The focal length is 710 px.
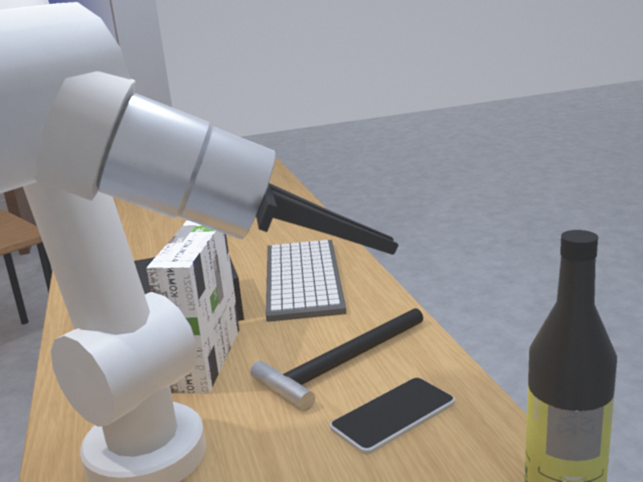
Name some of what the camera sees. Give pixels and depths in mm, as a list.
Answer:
- phone (391, 414): 878 mm
- bottle (571, 377): 616 mm
- box (199, 298): 934 mm
- hammer (329, 361): 983 mm

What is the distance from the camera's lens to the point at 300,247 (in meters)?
1.397

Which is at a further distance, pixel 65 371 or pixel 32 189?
pixel 65 371

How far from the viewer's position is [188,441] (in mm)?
817

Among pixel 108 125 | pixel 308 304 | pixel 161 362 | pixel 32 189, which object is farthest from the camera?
pixel 308 304

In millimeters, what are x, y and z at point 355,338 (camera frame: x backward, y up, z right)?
(-1025, -141, 49)

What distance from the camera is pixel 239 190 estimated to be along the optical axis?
451mm

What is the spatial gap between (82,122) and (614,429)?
5.973 feet

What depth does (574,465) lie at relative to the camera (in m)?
0.649

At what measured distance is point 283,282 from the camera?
124.3 cm

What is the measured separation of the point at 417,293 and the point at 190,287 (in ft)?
6.211

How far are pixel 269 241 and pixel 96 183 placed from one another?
3.366 ft

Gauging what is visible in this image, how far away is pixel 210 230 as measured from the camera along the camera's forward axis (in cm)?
101.6

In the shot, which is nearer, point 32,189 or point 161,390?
point 32,189

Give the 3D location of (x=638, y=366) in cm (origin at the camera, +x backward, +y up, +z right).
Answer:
(-214.8, -38.0, 95.7)

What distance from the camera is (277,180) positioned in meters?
1.883

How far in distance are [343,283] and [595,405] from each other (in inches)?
26.38

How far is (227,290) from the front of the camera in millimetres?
1067
